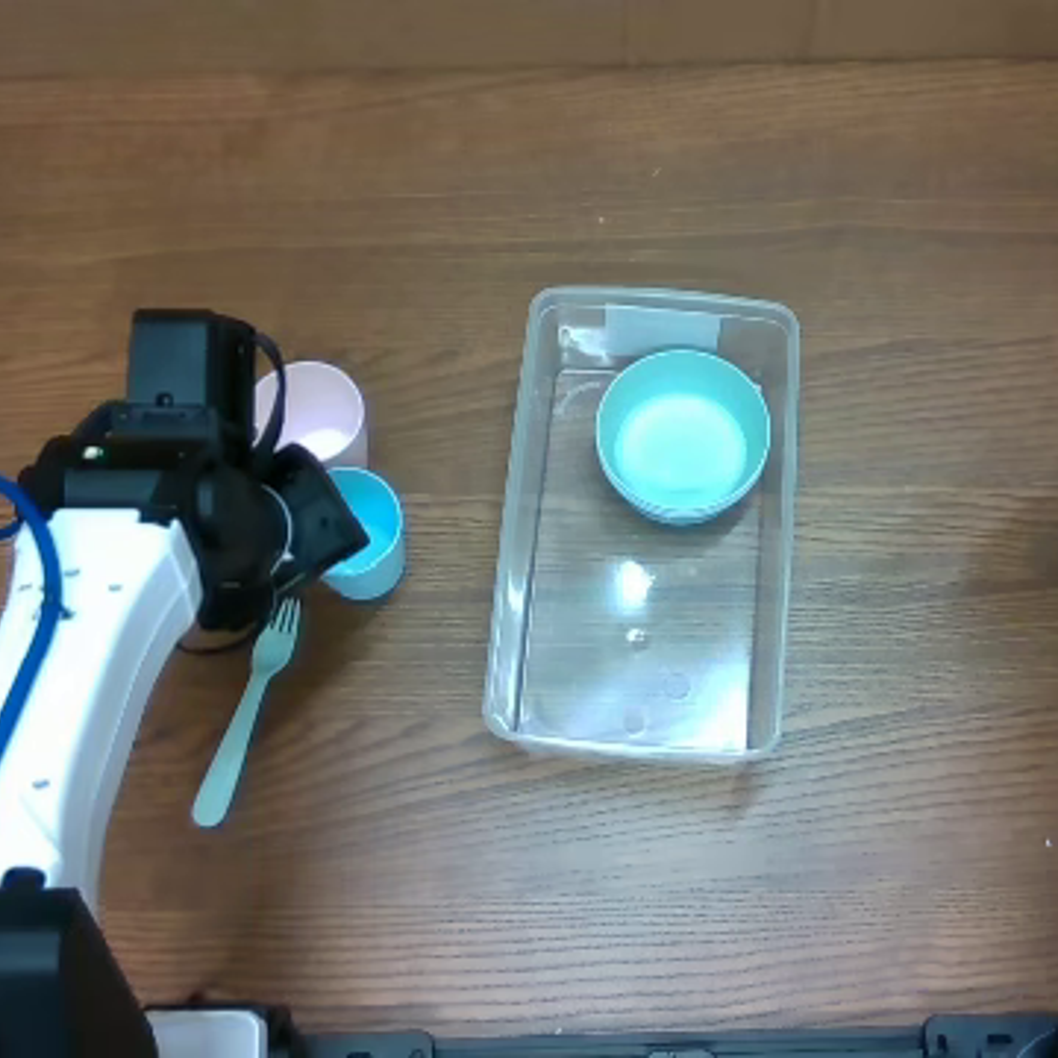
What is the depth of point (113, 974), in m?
0.443
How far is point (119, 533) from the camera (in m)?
0.535
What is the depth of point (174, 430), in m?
0.627
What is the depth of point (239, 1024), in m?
0.657
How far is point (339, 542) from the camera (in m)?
0.740
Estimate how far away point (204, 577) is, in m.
0.581
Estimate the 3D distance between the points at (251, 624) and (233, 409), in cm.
16.1
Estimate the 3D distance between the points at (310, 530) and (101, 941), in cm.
33.7
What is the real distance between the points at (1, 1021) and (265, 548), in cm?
31.8
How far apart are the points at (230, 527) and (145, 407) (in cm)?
8.0
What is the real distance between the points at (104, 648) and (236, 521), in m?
0.122
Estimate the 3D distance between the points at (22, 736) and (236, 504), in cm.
17.1
